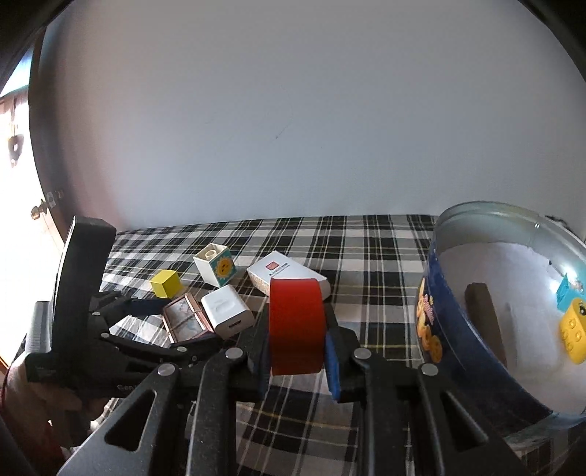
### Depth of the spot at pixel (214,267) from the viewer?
22.9cm

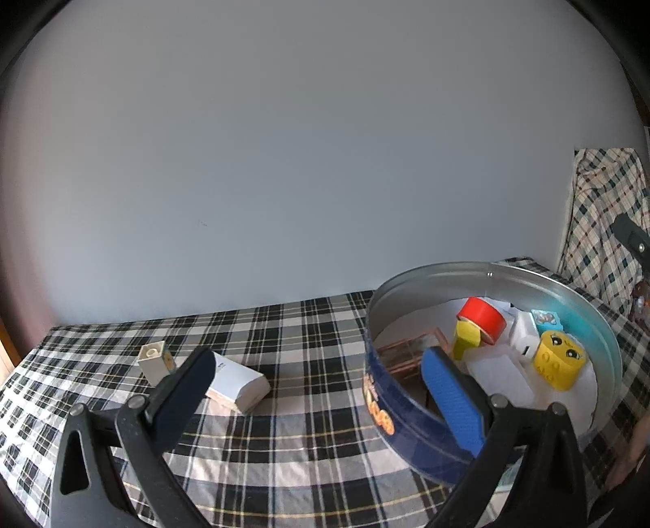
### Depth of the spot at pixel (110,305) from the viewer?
34.6cm

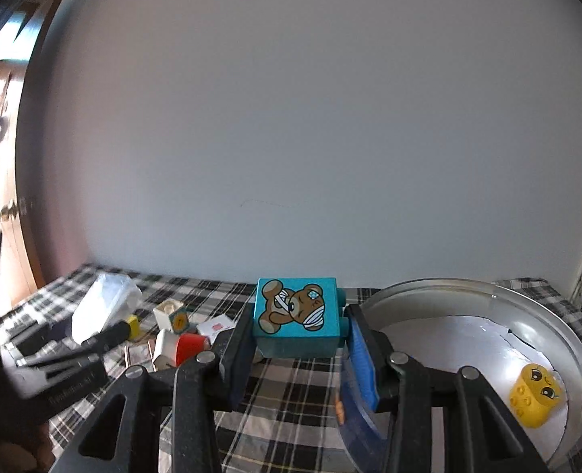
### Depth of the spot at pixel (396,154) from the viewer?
32.4cm

